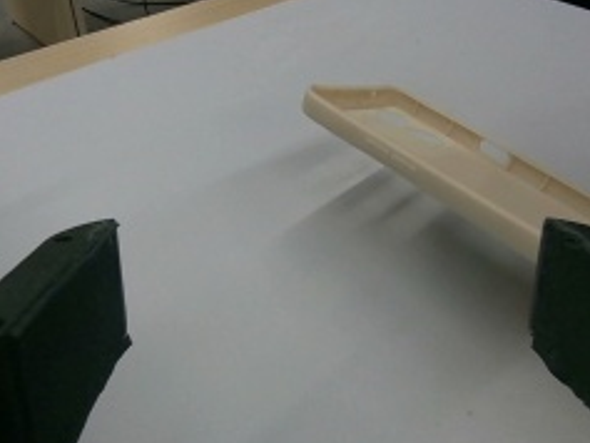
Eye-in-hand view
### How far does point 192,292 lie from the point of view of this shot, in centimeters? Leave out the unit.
25.1

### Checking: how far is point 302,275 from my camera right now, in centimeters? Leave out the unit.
26.2

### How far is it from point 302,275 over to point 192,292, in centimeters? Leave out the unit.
5.3

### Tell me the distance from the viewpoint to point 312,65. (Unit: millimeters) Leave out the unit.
425

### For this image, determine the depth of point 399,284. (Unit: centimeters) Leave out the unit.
26.1

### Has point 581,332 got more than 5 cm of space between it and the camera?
yes

